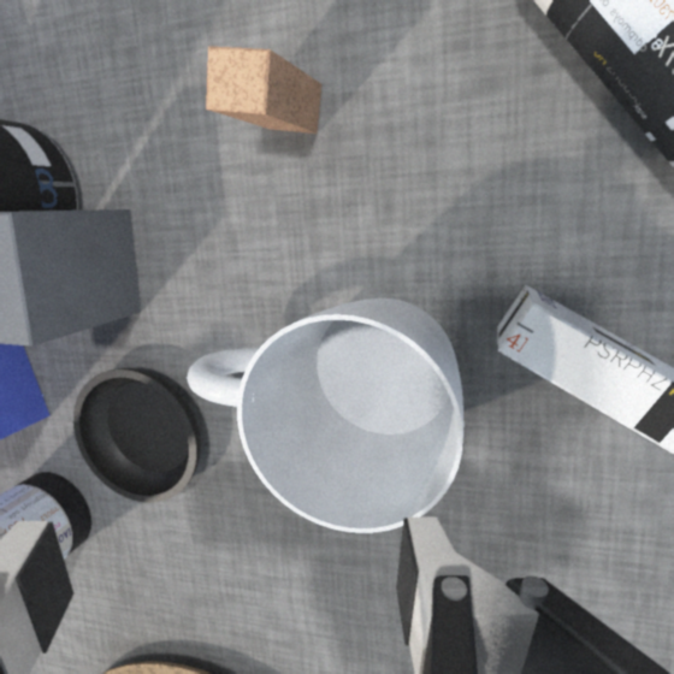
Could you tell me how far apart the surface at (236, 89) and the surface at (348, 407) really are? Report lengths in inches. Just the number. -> 5.3
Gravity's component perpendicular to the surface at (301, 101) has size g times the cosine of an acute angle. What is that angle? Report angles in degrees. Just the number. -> 90
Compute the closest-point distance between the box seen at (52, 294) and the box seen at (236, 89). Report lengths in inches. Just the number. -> 3.1
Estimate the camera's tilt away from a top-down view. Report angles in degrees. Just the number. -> 22
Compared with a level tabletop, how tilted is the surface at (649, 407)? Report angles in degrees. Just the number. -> 0
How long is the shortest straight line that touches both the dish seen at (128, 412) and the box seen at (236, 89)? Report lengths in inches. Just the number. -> 4.8
